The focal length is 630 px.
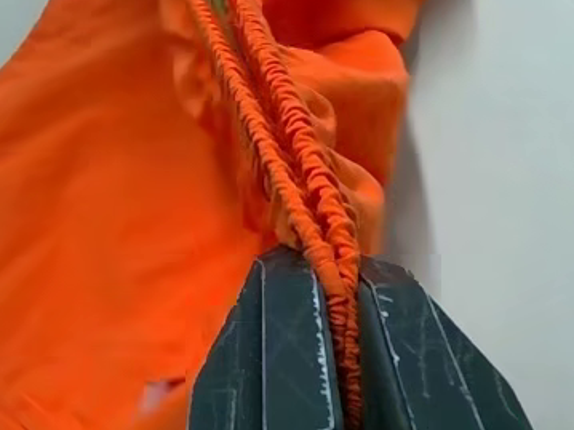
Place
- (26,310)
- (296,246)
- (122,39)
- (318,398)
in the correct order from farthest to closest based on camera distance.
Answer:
1. (122,39)
2. (26,310)
3. (296,246)
4. (318,398)

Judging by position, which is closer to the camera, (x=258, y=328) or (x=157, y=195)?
(x=258, y=328)

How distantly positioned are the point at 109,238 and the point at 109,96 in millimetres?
73

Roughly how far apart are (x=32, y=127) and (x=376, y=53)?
151mm

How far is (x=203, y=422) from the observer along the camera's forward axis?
0.060 m

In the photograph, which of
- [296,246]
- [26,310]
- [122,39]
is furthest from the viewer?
[122,39]

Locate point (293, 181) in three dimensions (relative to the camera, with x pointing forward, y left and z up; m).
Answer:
(0.093, -0.001, 0.005)

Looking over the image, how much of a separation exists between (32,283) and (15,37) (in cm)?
20.8

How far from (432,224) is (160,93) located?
131mm

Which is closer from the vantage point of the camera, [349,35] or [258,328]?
[258,328]

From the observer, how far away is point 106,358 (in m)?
0.208

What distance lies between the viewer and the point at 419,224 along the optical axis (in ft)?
0.869

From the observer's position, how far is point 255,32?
11.8 cm

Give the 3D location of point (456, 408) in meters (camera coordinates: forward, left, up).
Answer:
(0.061, -0.017, -0.019)

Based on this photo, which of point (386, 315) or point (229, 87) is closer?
point (386, 315)

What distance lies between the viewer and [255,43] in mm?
116

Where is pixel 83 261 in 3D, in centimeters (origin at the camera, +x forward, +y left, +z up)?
(23.3, 7.5, -1.7)

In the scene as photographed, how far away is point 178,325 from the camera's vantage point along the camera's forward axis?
0.212 meters

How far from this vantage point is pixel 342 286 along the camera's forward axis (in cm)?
7.8

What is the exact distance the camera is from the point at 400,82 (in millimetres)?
221

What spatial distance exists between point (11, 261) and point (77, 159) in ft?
0.168

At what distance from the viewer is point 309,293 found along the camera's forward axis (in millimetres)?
73

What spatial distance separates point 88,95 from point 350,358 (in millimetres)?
234
